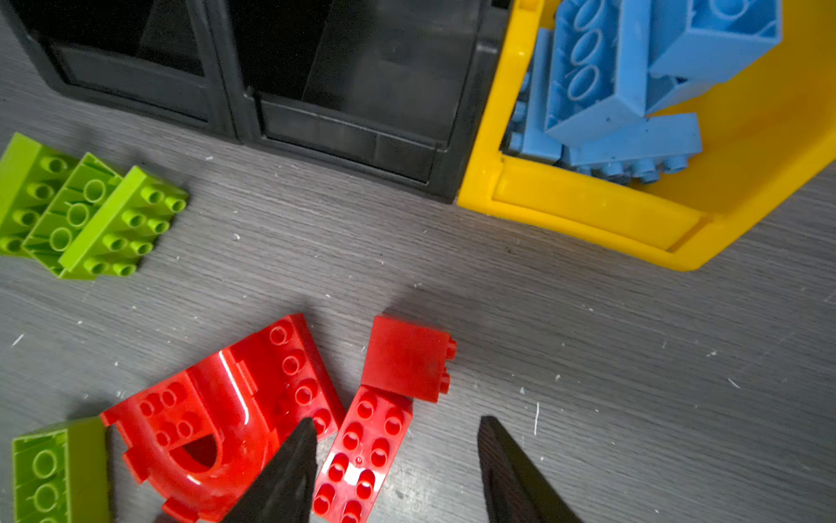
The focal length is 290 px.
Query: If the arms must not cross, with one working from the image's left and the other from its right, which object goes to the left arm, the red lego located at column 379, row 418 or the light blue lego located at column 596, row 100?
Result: The red lego
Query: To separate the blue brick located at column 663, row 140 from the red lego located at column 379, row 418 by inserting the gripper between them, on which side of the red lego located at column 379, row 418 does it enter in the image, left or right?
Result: Right
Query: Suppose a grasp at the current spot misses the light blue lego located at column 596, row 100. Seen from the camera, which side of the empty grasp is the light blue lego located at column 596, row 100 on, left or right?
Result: Right
